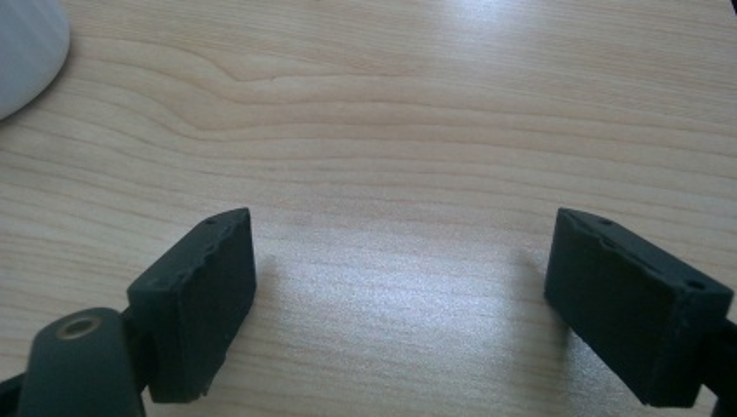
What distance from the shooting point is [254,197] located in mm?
119

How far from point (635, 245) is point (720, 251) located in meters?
0.068

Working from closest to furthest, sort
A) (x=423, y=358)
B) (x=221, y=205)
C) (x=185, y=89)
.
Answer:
1. (x=423, y=358)
2. (x=221, y=205)
3. (x=185, y=89)

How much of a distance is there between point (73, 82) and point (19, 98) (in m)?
0.018

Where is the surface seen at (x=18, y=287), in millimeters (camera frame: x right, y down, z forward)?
(-98, 22, 105)

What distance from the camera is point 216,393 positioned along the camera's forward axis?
93 mm

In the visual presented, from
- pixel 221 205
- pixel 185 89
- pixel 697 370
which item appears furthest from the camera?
pixel 185 89

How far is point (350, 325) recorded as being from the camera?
101 mm

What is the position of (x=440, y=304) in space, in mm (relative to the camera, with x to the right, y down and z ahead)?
(20, 27, 103)

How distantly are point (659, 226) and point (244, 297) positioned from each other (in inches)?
4.79

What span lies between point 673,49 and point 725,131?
0.041 meters

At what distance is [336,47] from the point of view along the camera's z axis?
0.151 meters

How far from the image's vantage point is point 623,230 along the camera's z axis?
77 millimetres

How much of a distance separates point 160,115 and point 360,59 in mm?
77

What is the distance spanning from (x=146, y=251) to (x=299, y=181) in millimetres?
49

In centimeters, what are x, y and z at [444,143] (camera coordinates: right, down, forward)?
(2.6, -2.2, 12.9)

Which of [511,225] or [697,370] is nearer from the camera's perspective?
[697,370]

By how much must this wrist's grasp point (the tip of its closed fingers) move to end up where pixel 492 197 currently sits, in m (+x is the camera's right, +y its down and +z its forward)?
(0.031, -0.010, 0.007)

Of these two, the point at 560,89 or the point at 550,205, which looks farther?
the point at 560,89

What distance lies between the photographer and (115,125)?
5.21 inches

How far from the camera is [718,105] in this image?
13.7cm

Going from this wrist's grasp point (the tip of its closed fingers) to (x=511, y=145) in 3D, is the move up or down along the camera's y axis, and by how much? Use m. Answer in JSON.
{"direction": "up", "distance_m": 0.028}

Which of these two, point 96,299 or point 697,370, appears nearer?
point 697,370

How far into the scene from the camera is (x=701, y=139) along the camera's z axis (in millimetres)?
130

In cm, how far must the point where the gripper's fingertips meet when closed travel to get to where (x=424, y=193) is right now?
1.6

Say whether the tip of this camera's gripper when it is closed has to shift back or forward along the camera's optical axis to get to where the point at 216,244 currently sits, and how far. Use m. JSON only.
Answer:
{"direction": "back", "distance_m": 0.040}

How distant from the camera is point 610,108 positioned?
136mm
